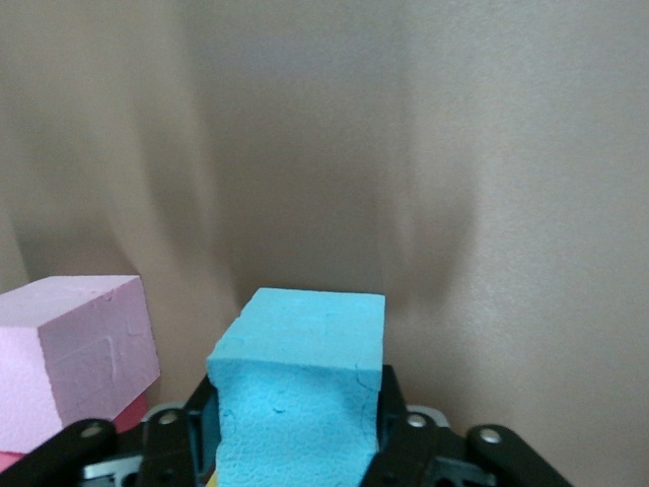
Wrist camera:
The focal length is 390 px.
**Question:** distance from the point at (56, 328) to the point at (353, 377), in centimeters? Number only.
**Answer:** 12.1

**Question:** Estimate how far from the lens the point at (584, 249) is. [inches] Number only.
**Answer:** 6.1

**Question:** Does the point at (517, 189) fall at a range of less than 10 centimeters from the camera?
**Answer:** No.

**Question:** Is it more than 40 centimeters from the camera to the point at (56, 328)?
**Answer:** No.

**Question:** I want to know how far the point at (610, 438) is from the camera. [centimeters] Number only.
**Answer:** 17.4

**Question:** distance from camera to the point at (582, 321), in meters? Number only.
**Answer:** 0.163

